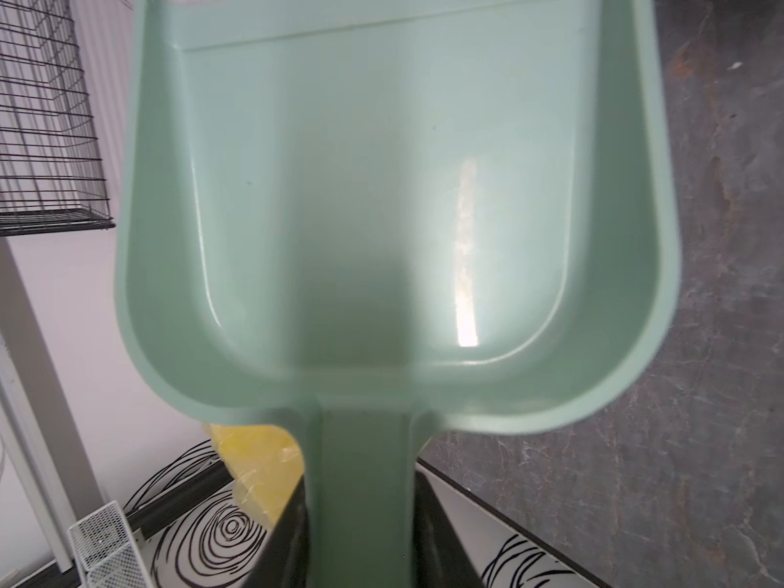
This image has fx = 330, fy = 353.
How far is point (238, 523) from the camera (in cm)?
51.0
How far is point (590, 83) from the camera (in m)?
0.093
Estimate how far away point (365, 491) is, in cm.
7.4
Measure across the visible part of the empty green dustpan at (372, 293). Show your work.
Actual span ≈ 13.4 cm
Edge pixels: (115, 293), (678, 293)
Span in the image = 678 - 115 = 563 px
